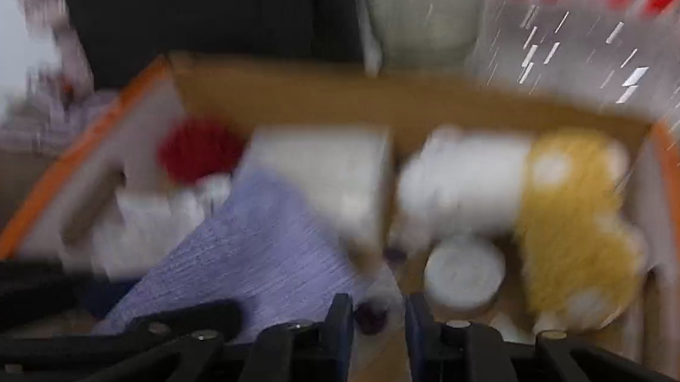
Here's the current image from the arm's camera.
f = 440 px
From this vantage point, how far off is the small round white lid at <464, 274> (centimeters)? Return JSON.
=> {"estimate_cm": 20.9}
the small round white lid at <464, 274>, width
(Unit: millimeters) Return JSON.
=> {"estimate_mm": 38}
